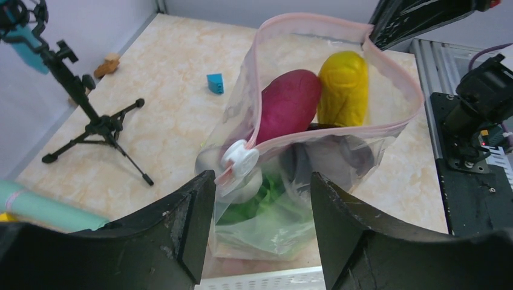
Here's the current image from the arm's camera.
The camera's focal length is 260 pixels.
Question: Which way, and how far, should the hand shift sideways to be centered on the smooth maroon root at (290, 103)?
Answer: Estimate: 23 millimetres to the right.

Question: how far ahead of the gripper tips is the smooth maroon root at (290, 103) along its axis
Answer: Approximately 76 millimetres.

